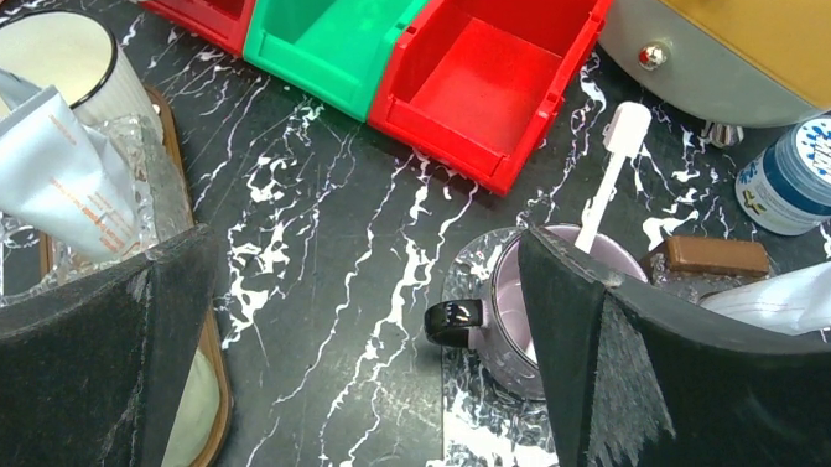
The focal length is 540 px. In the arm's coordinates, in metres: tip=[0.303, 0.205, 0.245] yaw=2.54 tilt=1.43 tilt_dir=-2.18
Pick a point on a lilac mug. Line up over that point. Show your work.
Lilac mug: pixel (482, 325)
Where the gripper would land: (377, 391)
Gap right in the image ≈ 0.058 m
Gap up in the image ≈ 0.019 m
Image right, in the arm's axes = (cos(yaw), sin(yaw)) = (cos(2.54), sin(2.54)) = (-0.824, 0.566)
Image up, in the arm's axes = (-sin(yaw), cos(yaw)) = (-0.566, -0.824)
Move = gap right × image right + gap up × image up = 0.058 × (-0.824, 0.566) + 0.019 × (-0.566, -0.824) = (-0.059, 0.017) m
New position = tip + move = (0.303, 0.205) + (-0.059, 0.017) = (0.244, 0.222) m
Length of the move = √((-0.059)² + 0.017²) = 0.061 m
Already lined up (within 0.02 m)? 0.061 ≥ 0.02, so no
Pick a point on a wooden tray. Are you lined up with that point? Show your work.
Wooden tray: pixel (223, 408)
Where the gripper would land: (377, 391)
Gap right in the image ≈ -0.088 m
Gap up in the image ≈ -0.013 m
Image right, in the arm's axes = (cos(yaw), sin(yaw)) = (cos(2.54), sin(2.54)) = (-0.824, 0.566)
Image up, in the arm's axes = (-sin(yaw), cos(yaw)) = (-0.566, -0.824)
Move = gap right × image right + gap up × image up = -0.088 × (-0.824, 0.566) + (-0.013) × (-0.566, -0.824) = (0.080, -0.039) m
New position = tip + move = (0.303, 0.205) + (0.080, -0.039) = (0.383, 0.166) m
Length of the move = √(0.080² + (-0.039)²) = 0.089 m
Lined up (within 0.02 m)? 0.089 ≥ 0.02, so no
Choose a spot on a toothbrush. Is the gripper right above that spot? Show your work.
Toothbrush: pixel (627, 129)
Where the gripper would land: (377, 391)
Gap right in the image ≈ 0.133 m
Gap up in the image ≈ 0.103 m
Image right, in the arm's axes = (cos(yaw), sin(yaw)) = (cos(2.54), sin(2.54)) = (-0.824, 0.566)
Image up, in the arm's axes = (-sin(yaw), cos(yaw)) = (-0.566, -0.824)
Move = gap right × image right + gap up × image up = 0.133 × (-0.824, 0.566) + 0.103 × (-0.566, -0.824) = (-0.168, -0.010) m
New position = tip + move = (0.303, 0.205) + (-0.168, -0.010) = (0.135, 0.195) m
Length of the move = √((-0.168)² + (-0.010)²) = 0.168 m
Lined up (within 0.02 m)? 0.168 ≥ 0.02, so no
